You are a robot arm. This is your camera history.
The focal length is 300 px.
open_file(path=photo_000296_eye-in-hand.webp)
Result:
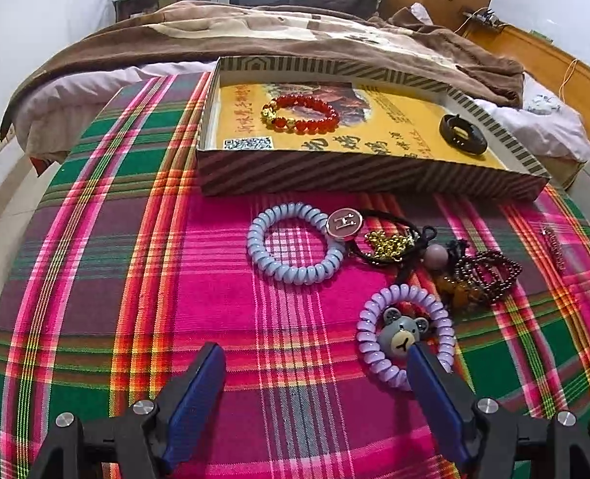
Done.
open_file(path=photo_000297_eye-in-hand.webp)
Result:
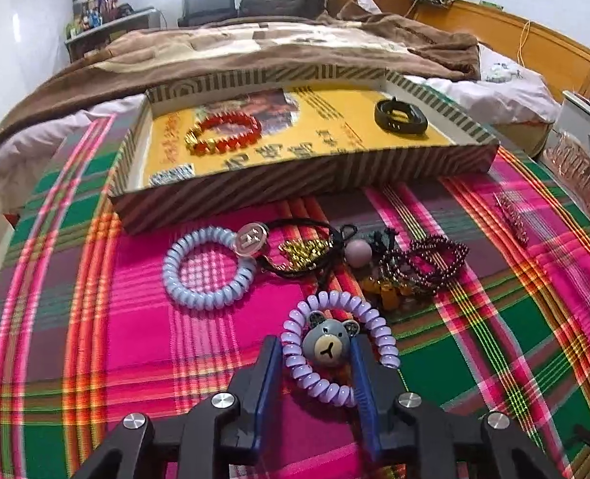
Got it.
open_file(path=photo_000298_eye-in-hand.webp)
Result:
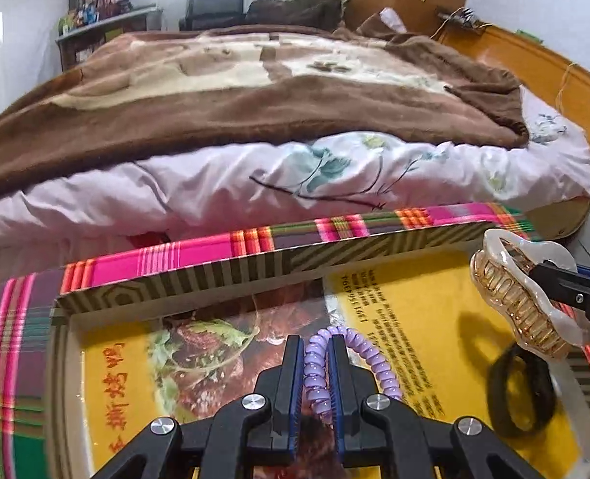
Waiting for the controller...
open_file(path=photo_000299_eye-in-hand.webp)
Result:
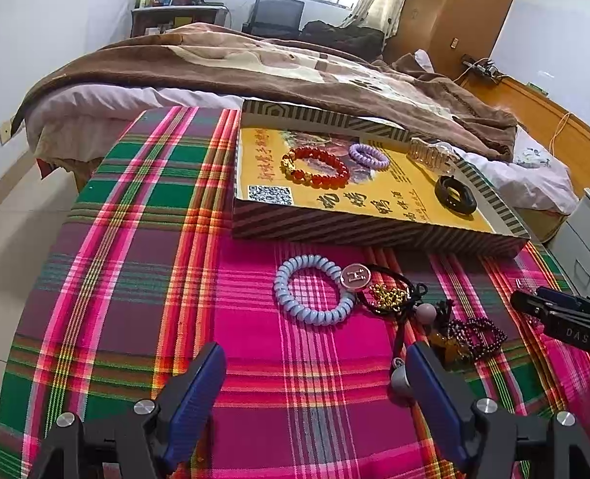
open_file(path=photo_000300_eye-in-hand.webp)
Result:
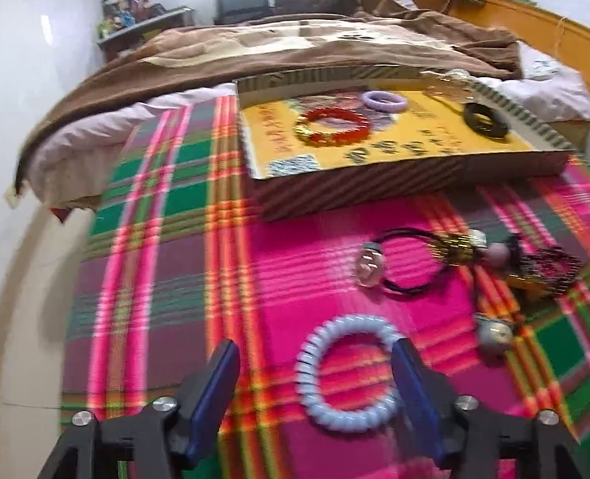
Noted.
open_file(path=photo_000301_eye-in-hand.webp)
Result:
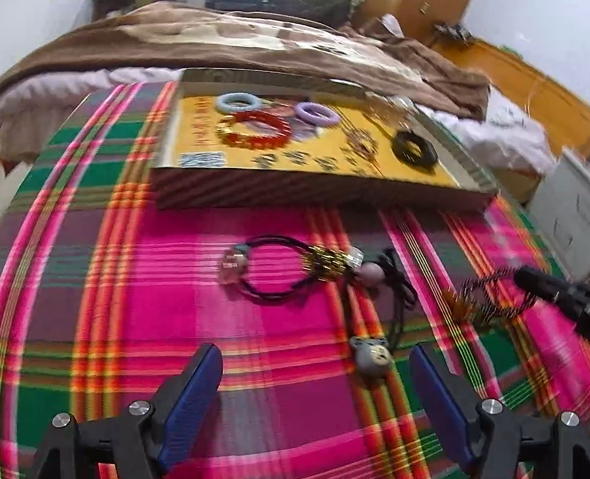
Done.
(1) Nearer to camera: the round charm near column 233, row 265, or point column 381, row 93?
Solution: round charm near column 233, row 265
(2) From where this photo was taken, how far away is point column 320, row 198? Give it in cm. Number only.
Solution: 22
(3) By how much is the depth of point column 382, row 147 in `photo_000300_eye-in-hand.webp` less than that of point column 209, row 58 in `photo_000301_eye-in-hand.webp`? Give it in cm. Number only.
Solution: 33
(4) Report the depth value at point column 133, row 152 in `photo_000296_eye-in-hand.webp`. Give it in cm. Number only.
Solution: 22
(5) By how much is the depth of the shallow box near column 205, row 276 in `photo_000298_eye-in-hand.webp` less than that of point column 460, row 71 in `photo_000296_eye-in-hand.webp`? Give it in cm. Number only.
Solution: 78
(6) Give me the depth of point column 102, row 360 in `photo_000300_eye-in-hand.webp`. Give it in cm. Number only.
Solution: 13
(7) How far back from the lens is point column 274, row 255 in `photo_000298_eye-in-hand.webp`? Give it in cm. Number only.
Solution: 17
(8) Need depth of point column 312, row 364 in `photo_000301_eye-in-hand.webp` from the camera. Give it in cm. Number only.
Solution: 14
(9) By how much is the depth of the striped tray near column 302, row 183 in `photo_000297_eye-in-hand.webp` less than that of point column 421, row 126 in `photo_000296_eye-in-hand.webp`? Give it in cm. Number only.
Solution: 10
